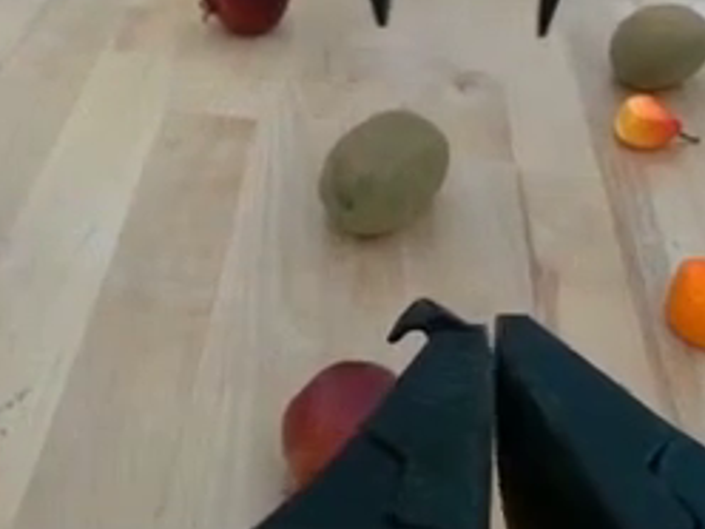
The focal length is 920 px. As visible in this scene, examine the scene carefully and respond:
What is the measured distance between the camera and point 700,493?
6.5 cm

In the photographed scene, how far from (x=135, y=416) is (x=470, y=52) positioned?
12.95 inches

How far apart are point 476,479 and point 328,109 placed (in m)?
0.451

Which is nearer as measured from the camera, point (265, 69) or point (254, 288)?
point (254, 288)

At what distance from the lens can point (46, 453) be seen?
33.4 centimetres

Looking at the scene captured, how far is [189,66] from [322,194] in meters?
0.150

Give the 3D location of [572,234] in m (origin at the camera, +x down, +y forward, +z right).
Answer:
(-0.015, 0.452, 0.109)

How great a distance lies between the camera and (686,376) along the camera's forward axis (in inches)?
15.44

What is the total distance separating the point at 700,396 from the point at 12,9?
1.427ft

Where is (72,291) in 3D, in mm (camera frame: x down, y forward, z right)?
(10, 389, -115)

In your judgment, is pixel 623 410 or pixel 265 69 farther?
pixel 265 69

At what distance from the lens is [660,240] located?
0.456m

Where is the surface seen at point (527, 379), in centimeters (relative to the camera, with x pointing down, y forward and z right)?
(1.1, 8.7, 1.7)

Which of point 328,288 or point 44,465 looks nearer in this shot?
point 44,465

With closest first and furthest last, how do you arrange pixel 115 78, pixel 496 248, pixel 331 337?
pixel 331 337 < pixel 496 248 < pixel 115 78

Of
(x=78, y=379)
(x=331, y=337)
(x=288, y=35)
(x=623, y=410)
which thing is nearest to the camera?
(x=623, y=410)

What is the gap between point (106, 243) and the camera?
0.412 metres

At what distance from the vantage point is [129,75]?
1.670 feet

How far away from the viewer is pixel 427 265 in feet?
1.390

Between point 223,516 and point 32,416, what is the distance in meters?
0.080

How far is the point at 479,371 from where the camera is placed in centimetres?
8.9

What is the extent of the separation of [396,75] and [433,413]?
478 mm

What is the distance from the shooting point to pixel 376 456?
2.85 inches
